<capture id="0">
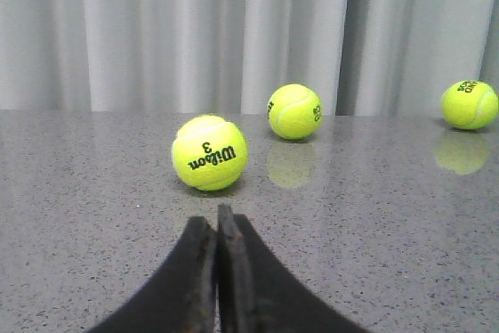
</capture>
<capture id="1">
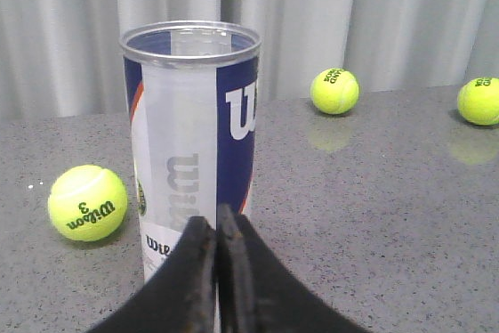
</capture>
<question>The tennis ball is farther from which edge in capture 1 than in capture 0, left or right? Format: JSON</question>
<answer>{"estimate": "right"}</answer>
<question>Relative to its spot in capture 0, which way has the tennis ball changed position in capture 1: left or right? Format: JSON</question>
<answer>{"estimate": "left"}</answer>
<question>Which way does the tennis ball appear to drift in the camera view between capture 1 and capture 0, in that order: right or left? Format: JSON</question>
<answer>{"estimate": "right"}</answer>
